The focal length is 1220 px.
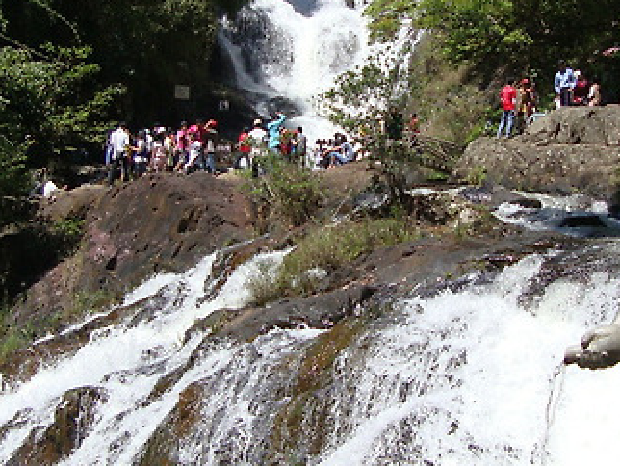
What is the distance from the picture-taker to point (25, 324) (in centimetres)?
1888

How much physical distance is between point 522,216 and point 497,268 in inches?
203

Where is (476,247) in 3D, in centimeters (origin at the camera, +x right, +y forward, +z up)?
(175, 1289, -15)

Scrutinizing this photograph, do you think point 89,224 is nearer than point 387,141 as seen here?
No

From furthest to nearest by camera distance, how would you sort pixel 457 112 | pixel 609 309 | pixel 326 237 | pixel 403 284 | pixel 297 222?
1. pixel 457 112
2. pixel 297 222
3. pixel 326 237
4. pixel 403 284
5. pixel 609 309

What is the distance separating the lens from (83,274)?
1953cm

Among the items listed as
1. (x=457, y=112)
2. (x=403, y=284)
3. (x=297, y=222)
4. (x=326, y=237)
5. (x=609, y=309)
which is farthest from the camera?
(x=457, y=112)

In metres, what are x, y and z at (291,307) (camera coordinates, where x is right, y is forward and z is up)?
(-0.18, 12.25, -0.74)

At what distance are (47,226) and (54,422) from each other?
9392mm

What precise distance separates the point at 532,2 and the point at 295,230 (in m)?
4.85

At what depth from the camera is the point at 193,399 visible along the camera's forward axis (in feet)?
35.7

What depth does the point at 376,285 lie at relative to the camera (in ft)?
40.2

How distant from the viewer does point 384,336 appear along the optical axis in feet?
34.5

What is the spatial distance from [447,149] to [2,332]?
8401 mm

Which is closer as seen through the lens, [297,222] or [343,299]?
[343,299]

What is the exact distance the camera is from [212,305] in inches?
603

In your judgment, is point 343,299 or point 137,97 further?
point 137,97

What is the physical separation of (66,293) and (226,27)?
1779 cm

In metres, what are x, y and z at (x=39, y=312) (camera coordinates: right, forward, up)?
(-4.22, 19.20, -1.24)

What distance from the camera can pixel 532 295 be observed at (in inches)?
415

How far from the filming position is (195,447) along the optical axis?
406 inches

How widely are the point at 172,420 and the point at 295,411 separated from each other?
129 cm

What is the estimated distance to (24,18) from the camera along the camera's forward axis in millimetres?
24774
